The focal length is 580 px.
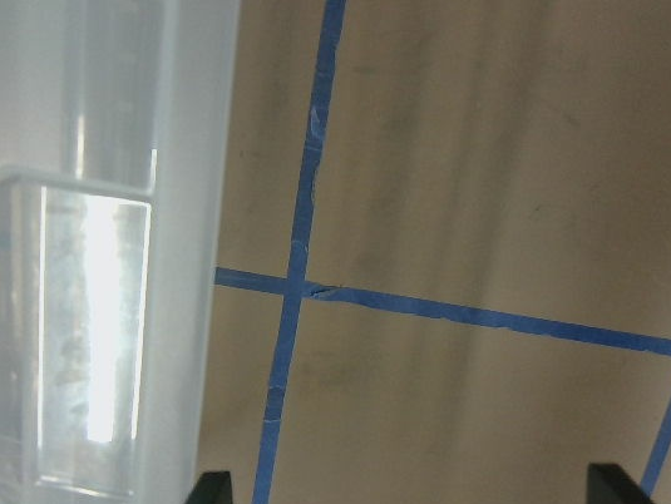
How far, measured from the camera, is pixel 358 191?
308 millimetres

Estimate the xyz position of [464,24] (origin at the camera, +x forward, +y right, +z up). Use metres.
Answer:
(0.288, 0.064, 0.112)

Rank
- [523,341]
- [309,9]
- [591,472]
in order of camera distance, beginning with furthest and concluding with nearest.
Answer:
1. [523,341]
2. [309,9]
3. [591,472]

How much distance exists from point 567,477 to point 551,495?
16mm

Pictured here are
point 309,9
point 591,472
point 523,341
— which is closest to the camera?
point 591,472

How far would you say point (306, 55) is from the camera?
29.2 centimetres

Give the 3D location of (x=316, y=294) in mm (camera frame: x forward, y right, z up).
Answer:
(322, -10, -23)

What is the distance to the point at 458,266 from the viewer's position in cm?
31.7

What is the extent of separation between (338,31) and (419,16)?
40 mm

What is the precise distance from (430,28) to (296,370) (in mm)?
196

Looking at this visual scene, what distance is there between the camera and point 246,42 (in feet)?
0.954

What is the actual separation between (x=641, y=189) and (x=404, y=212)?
0.127 meters

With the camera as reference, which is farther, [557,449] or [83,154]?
[557,449]

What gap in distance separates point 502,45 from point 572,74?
39mm

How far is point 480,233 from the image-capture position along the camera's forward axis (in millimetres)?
313

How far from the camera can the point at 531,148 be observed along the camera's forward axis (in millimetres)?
302

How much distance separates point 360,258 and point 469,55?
0.118 m

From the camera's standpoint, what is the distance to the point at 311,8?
0.287m

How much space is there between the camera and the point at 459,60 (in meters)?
0.292

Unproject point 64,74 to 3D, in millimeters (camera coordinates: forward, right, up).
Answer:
(291, -131, 86)

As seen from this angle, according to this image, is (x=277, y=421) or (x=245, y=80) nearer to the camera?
(x=245, y=80)

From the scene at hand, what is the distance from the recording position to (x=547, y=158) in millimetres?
303

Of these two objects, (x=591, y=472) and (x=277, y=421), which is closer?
(x=591, y=472)
